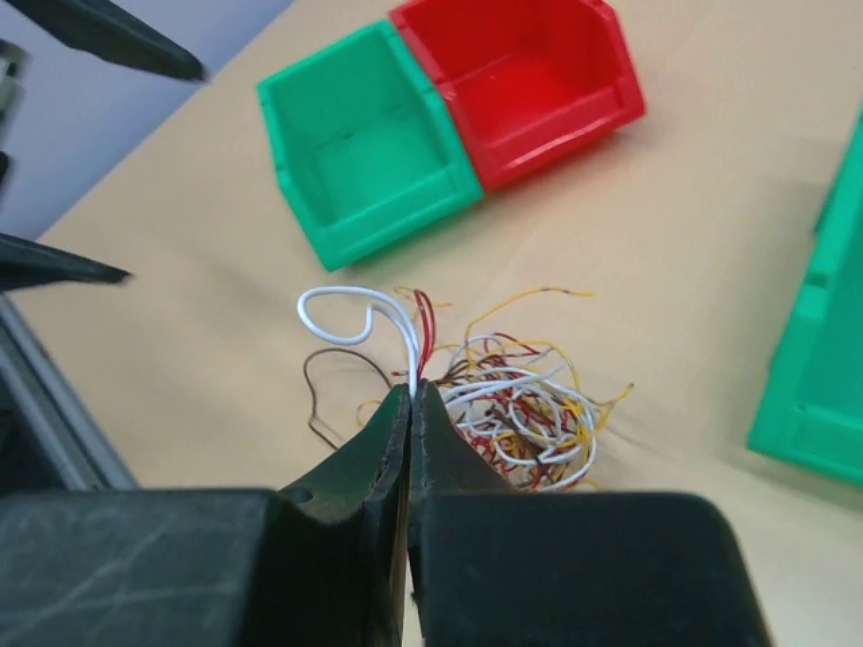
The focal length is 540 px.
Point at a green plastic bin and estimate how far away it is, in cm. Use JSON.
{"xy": [372, 167], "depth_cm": 45.0}
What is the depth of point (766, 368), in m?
0.268
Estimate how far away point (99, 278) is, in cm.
19.2
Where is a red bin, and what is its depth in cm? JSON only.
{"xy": [534, 80], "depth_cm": 43.8}
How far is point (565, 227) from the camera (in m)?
0.356
